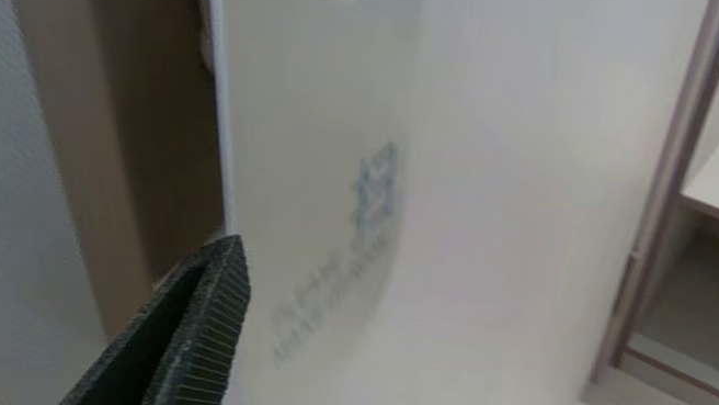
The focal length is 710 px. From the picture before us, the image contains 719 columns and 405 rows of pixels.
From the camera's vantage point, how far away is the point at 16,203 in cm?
18.1

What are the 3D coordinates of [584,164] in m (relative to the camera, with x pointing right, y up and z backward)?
(0.207, 0.036, -0.648)

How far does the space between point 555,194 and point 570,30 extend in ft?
0.498

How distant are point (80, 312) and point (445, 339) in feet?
1.055

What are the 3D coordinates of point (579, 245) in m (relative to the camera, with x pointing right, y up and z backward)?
(0.237, -0.046, -0.752)

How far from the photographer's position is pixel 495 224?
0.498m

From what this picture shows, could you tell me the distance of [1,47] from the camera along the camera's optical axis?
0.166 meters

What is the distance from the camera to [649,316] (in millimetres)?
1306

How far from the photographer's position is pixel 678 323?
4.241ft

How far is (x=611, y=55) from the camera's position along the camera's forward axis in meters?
0.602

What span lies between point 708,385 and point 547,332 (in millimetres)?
610

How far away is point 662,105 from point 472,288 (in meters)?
0.510

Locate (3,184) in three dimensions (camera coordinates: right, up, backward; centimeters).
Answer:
(-8.3, 0.4, -17.7)

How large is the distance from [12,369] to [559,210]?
50.9 cm

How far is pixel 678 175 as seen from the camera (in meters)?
1.036

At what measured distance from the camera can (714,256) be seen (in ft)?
4.770

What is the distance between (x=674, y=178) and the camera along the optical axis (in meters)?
1.042
